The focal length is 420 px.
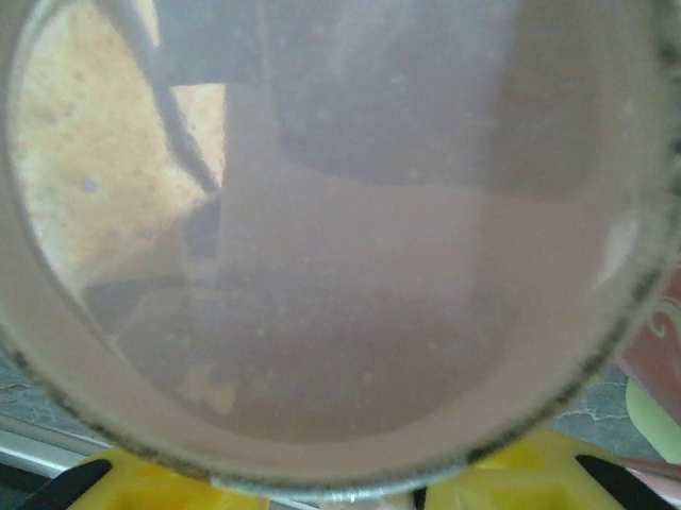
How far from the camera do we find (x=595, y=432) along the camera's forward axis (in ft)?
0.64

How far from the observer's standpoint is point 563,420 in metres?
0.19

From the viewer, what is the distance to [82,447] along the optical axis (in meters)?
0.21

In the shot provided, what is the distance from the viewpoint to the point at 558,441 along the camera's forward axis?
6.6cm

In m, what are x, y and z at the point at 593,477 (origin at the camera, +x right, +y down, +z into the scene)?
(0.035, 0.030, 0.056)

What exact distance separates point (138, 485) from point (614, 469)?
6.7 centimetres

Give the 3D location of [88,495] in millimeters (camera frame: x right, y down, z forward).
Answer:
(-33, 32, 56)

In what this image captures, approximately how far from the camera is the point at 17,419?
0.659ft

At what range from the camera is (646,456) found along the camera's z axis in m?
0.20

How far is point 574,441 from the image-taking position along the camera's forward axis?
66 millimetres

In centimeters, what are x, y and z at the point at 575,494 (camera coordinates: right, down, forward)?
(3.1, 3.1, 5.4)

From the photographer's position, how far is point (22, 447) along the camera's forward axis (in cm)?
20.6

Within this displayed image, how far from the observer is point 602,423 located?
0.19 meters
